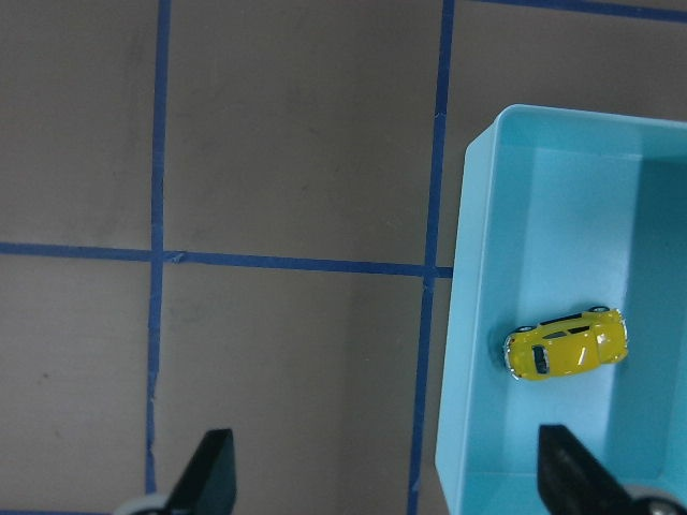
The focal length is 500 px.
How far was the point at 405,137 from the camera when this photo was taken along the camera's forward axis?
43.1 cm

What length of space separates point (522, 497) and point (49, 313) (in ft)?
1.45

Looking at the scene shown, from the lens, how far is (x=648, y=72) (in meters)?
0.43

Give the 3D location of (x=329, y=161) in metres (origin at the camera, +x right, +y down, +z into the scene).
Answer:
(-0.014, -0.083, 0.431)

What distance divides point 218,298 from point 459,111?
0.27 metres

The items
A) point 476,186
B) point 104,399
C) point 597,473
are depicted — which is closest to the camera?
point 597,473

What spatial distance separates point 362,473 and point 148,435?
0.20 metres

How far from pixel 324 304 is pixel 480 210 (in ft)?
0.53

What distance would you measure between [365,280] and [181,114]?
211 mm

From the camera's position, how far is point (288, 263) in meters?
0.44

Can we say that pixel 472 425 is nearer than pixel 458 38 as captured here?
No

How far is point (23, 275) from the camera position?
1.408 feet

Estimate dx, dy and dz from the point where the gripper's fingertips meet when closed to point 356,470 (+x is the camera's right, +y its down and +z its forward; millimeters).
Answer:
(-1, 139, 301)

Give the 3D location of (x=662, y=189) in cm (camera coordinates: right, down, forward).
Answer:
(28.3, -6.1, 44.4)

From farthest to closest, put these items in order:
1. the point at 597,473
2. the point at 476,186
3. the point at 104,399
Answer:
the point at 104,399
the point at 476,186
the point at 597,473

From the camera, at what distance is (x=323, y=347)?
0.45 meters

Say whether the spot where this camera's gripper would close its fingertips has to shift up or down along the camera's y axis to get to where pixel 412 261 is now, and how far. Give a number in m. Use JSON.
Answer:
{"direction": "up", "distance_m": 0.054}

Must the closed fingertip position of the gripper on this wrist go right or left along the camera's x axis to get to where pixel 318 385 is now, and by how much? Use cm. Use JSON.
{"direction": "left", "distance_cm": 3.7}

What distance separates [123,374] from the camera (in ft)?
1.45

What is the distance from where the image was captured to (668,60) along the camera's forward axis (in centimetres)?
43.5

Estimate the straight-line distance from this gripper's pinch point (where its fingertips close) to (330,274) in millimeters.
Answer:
285

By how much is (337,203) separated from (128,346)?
0.22 metres

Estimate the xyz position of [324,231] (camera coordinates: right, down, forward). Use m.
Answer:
(-0.018, -0.023, 0.437)

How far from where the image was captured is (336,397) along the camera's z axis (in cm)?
45.3

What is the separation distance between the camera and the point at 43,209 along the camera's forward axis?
1.392 feet

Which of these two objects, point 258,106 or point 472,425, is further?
point 472,425

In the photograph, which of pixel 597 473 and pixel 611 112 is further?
pixel 611 112
